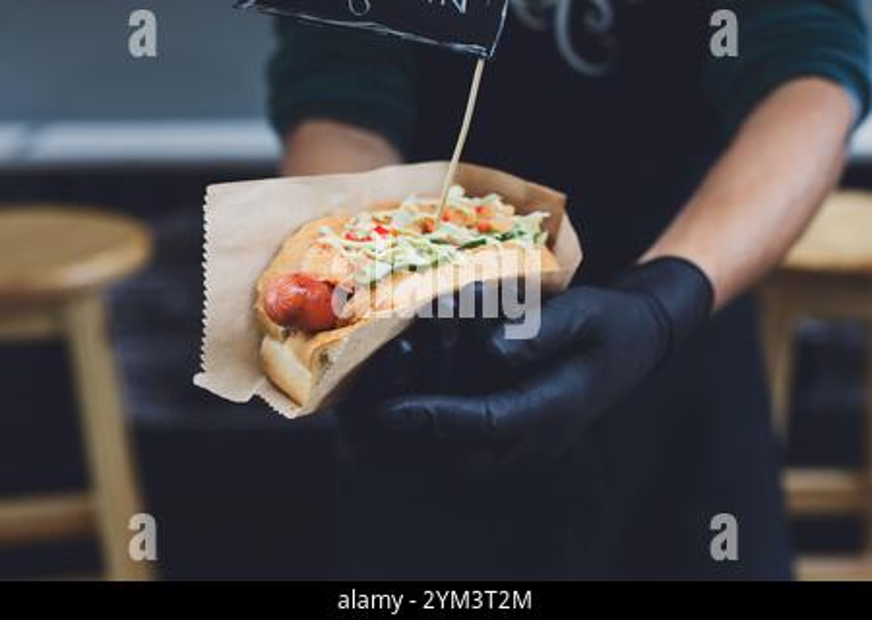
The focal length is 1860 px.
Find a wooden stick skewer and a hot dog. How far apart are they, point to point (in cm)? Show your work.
Wooden stick skewer: at (462, 138), depth ≈ 98.9 cm
Hot dog: at (384, 274), depth ≈ 97.7 cm
Difference across the image ≈ 8.3 cm
Depth difference = 98.9 − 97.7 = 1.2 cm
Total distance = √(difference across the image² + depth difference²) = √(8.3² + 1.2²) = 8.4 cm
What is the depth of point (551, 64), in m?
1.183
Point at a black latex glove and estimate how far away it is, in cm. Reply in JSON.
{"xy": [566, 359], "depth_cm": 102.5}
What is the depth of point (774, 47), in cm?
118.7
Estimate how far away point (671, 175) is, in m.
1.251
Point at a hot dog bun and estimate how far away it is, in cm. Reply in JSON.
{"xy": [369, 303], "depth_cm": 97.2}
